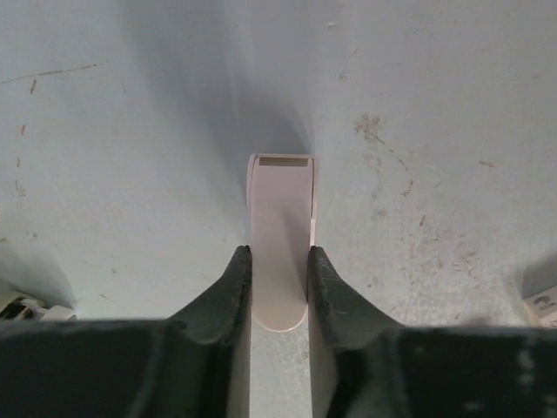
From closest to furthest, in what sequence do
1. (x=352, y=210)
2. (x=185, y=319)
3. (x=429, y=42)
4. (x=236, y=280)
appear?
(x=185, y=319) → (x=236, y=280) → (x=429, y=42) → (x=352, y=210)

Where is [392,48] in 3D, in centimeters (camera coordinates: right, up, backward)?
(4.5, 6.3, -14.4)

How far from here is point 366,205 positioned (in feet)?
0.560

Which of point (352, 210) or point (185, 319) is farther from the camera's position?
point (352, 210)

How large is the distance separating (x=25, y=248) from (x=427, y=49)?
0.200 metres

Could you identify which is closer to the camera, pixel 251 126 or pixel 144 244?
pixel 251 126

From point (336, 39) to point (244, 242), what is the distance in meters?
0.097

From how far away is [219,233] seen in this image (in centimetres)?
17.7

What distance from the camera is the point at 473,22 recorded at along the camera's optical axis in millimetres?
140

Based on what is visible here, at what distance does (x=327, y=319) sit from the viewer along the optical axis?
3.13 inches

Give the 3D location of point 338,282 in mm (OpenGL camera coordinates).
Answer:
(17, -20, -103)

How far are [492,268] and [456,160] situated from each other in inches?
2.47

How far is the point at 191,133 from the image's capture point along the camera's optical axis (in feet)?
0.520

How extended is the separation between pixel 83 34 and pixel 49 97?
30mm

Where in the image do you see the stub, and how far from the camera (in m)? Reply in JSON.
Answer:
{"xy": [282, 219], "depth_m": 0.137}

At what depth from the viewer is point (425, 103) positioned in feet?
0.500

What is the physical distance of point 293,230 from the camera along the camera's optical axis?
0.138 metres

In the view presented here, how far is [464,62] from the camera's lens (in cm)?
14.6
